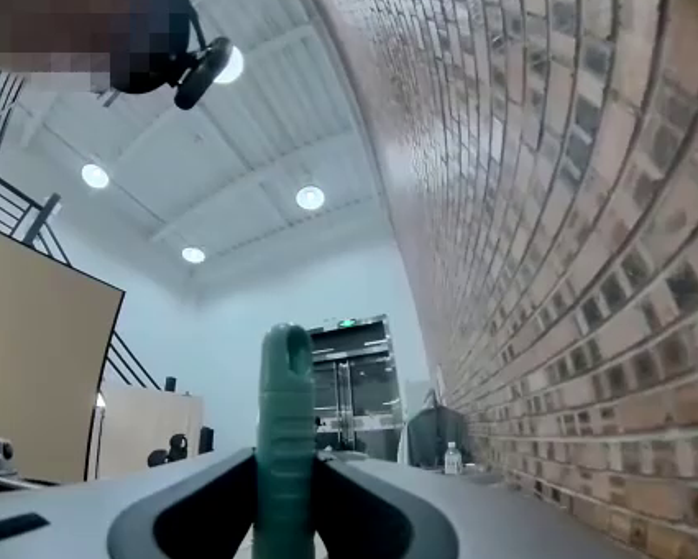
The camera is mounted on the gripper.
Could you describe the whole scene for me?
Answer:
A dark gripper sits at the bottom of the view with a green, ridged handle upright between its jaws, above a grey surface. Behind it is a tall room with a white ceiling, round lights, pale walls and glass double doors. A brick-patterned wall curves up the right side, and a tan panel and black railings are on the left.
Which is the closer of the two, point <114, 249> or the green handle at <284, 421>?
Answer:
the green handle at <284, 421>
distance camera point <284, 133>
Answer:
4.20 metres
Compare the depth of point <321, 434> and point <414, 152>; which is closer to the camera?
Answer:
point <414, 152>
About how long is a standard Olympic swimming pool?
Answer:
50 metres
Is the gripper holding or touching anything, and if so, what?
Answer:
It appears to be holding a green handle with a hole near its top.
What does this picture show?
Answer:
It shows a wide-angle view from a gripper with a green handle between its jaws, in a high-ceilinged room with a brick-patterned wall.
